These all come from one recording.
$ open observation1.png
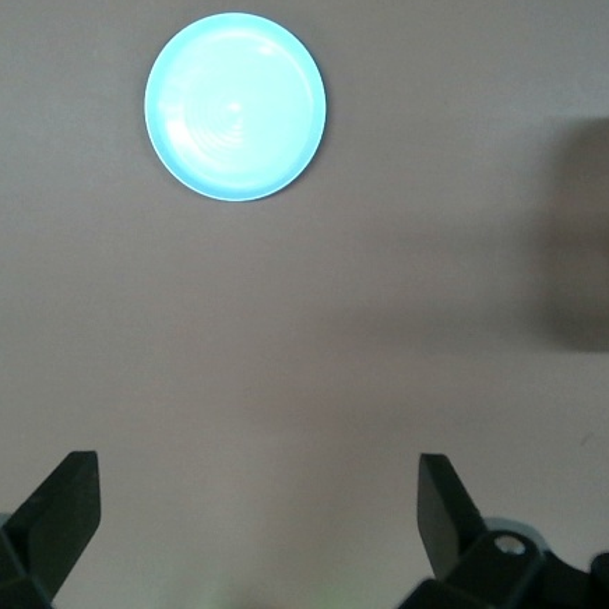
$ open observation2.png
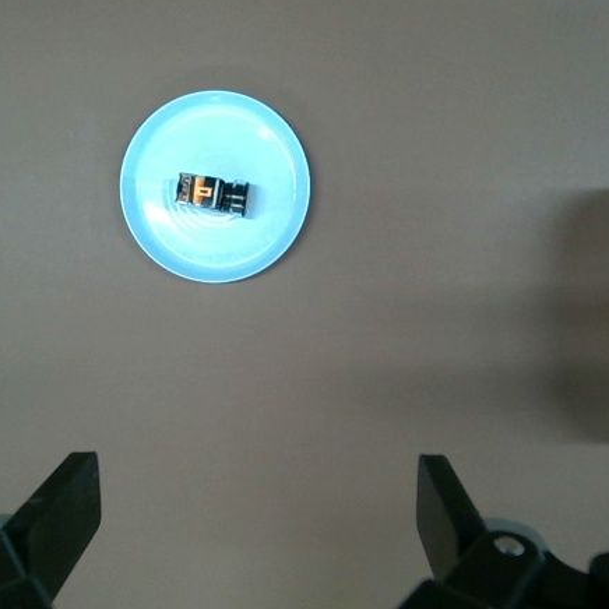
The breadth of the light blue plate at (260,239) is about 0.19 metres.
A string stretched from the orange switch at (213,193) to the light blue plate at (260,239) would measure 0.07 metres.
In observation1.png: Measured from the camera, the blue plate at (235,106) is 0.56 metres away.
